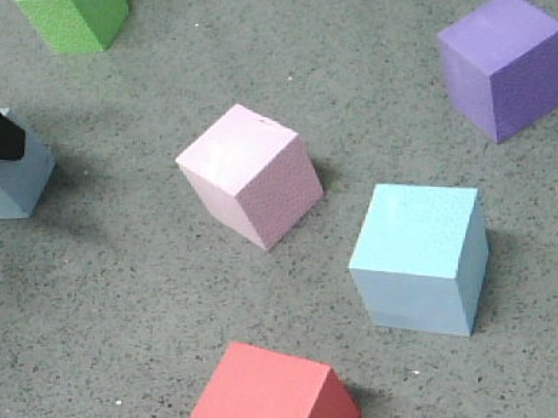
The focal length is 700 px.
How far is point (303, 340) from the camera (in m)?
0.431
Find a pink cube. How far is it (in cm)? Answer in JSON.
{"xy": [250, 170], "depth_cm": 43.8}
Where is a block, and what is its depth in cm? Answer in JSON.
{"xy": [504, 52], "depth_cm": 44.2}
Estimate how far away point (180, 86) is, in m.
0.608
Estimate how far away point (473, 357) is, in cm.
39.6
